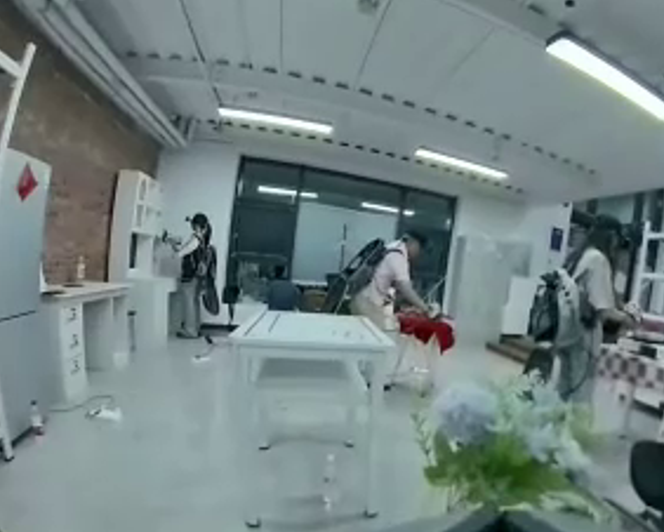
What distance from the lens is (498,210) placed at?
5.09 meters

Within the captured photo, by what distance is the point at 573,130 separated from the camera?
3.05 meters

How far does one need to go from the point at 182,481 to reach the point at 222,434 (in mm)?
544

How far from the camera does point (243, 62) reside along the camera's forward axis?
353.5cm

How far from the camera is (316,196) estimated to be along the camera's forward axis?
215.03 inches

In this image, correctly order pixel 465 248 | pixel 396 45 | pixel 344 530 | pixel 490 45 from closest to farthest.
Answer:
pixel 344 530
pixel 490 45
pixel 396 45
pixel 465 248

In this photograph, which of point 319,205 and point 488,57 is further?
point 319,205

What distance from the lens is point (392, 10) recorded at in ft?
7.71

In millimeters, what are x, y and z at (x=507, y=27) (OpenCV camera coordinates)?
(904, -1519, 1844)

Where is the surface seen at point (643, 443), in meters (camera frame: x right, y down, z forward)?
(1.180, 0.700, 0.897)

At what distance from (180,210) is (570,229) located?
5892mm

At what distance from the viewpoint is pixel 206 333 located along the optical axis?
205.77 inches

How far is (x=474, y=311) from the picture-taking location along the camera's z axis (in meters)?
5.16

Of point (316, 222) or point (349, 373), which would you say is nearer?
point (349, 373)

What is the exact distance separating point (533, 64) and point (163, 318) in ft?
15.57

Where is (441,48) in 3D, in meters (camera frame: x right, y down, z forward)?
(0.716, -1.762, 2.614)

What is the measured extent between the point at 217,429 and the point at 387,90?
10.844ft

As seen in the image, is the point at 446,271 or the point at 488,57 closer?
the point at 488,57

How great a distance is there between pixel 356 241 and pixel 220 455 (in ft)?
12.85

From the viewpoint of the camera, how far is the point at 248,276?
18.693 feet

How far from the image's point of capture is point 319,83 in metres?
3.71

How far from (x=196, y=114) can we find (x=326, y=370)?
457.2 cm

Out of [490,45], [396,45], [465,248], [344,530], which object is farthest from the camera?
[465,248]
